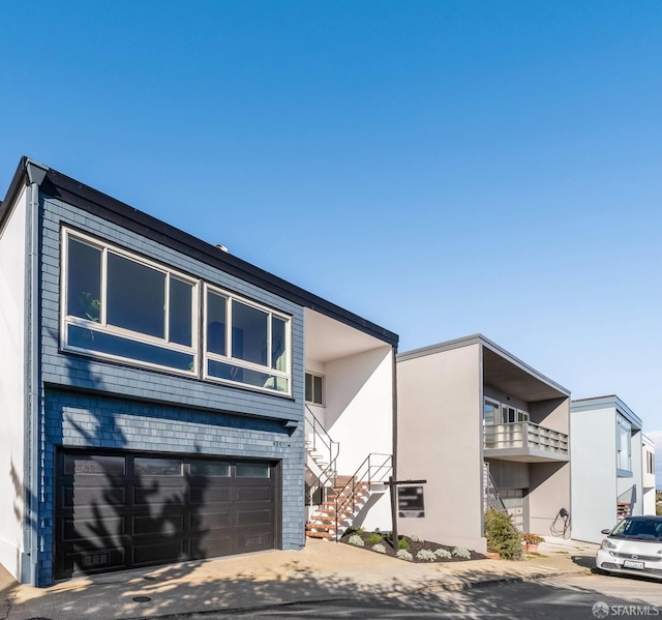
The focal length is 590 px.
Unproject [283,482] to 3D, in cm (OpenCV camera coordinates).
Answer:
(-111, 407, 1384)

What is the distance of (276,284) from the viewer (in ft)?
46.8

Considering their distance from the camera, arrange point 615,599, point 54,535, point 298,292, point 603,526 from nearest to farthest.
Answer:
point 54,535, point 615,599, point 298,292, point 603,526

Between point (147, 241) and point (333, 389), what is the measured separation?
10.5m

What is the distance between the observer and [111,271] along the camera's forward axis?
1057 cm

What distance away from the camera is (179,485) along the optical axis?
1155 centimetres

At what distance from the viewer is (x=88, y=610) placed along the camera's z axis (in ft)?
26.1

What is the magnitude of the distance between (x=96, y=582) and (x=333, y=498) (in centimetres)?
931

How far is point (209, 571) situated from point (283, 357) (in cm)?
522

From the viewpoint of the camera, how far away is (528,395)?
24422 mm

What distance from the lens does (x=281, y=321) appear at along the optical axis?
14547mm

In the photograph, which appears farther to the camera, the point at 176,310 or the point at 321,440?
the point at 321,440

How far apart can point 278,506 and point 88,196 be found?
7993 mm

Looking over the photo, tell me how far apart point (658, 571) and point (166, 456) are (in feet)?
35.0

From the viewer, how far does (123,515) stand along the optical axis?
10.4m

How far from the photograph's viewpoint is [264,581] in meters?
10.4

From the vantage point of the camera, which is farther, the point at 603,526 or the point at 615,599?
the point at 603,526

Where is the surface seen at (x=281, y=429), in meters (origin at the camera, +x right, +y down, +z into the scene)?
(-1.18, 2.86, 14.13)

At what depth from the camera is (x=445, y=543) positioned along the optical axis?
16.3 metres

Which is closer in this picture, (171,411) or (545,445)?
(171,411)

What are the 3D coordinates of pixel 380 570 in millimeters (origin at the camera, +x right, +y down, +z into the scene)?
(1029, 5459, 12297)

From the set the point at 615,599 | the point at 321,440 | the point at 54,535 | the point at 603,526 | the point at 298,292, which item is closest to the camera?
the point at 54,535

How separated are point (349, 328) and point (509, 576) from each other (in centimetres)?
760
